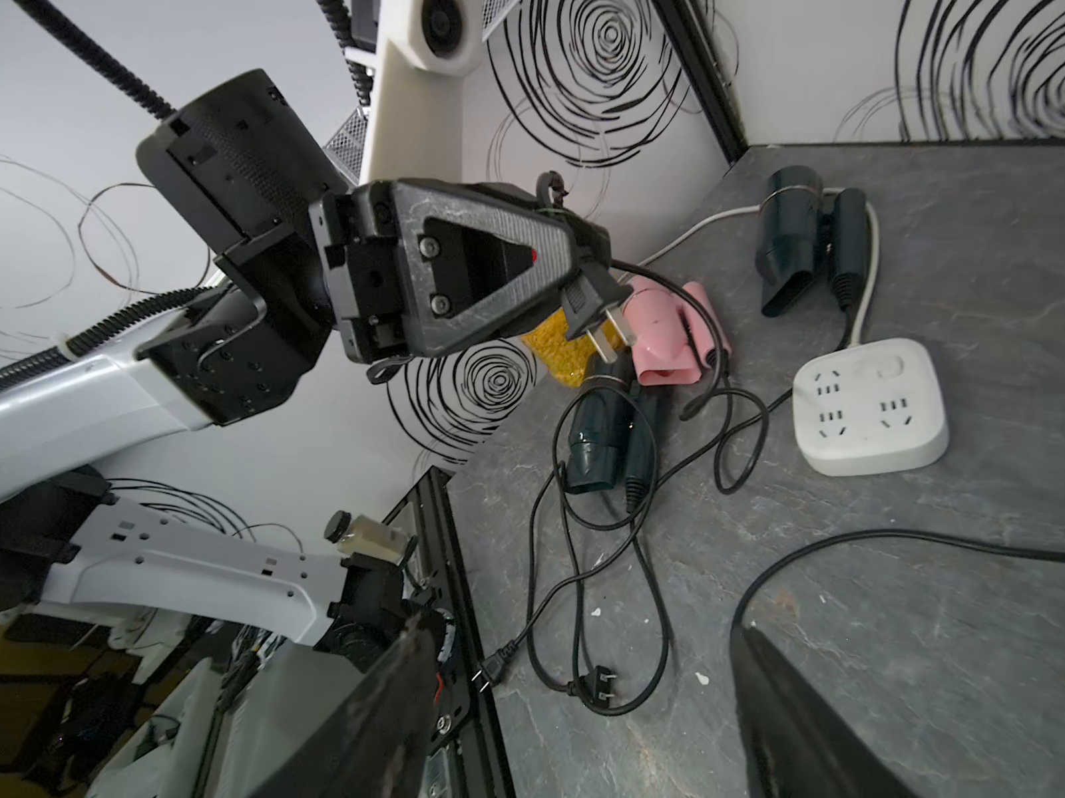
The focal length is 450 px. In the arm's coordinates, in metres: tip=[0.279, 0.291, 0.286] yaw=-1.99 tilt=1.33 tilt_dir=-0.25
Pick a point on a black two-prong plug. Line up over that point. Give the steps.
Black two-prong plug: pixel (596, 305)
Going straight down, the gripper lands: below the image
Error right in the image ~ 0.012 m
Error up in the image ~ 0.100 m
Image right, in the arm's axes = (cos(yaw), sin(yaw)) = (cos(-1.99), sin(-1.99)) = (-0.407, -0.913)
Image up, in the arm's axes = (-sin(yaw), cos(yaw)) = (0.913, -0.407)
Move = error right * image right + error up * image up = 0.012 * (-0.407, -0.913) + 0.100 * (0.913, -0.407) = (0.086, -0.052) m
Goal = tip + move = (0.279, 0.291) + (0.086, -0.052) = (0.365, 0.239) m
Distance to move = sqrt(0.086**2 + (-0.052)**2) = 0.100 m
Already lined up (within 0.02 m)? 0.100 >= 0.02, so no
